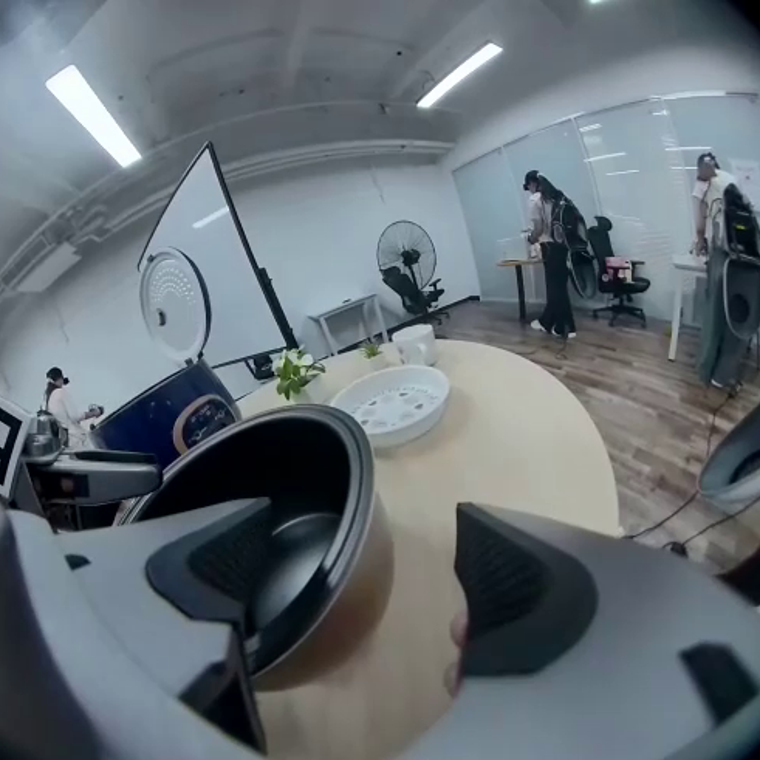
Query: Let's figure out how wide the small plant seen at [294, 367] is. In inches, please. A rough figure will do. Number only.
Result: 4
